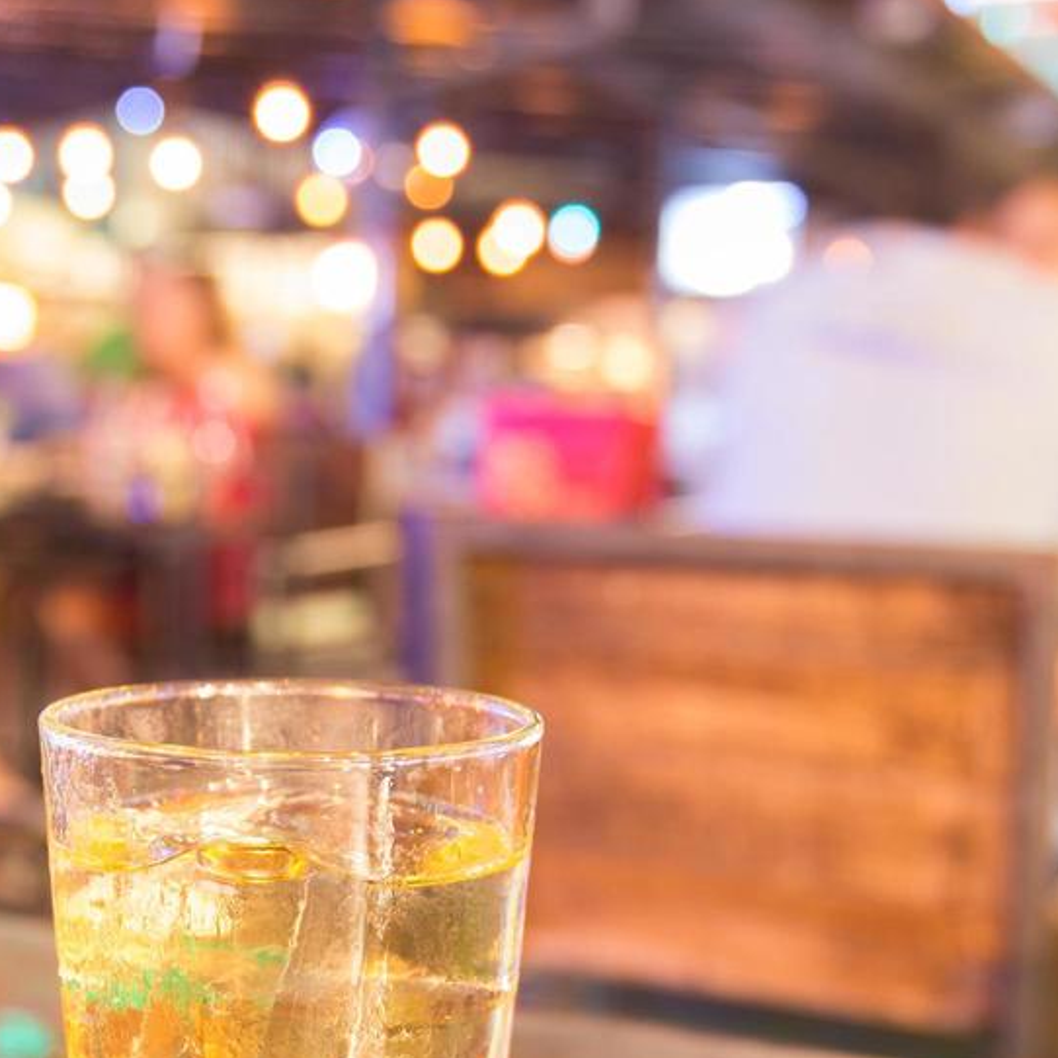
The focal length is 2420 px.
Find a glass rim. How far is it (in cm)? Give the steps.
Position in the image: (200, 691)
Endpoints: (38, 721), (543, 727)
Size in pixels = √((543 - 38)² + (727 - 721)²) = 505 px
True size ≈ 9.0 cm
Depth = focal length × true size / size in pixels = 2420 × 9.0 / 505 = 43.1 cm
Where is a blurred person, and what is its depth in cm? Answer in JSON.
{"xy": [969, 399], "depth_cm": 176.7}
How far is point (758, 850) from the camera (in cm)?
134.2
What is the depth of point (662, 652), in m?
1.331
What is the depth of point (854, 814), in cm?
129.6
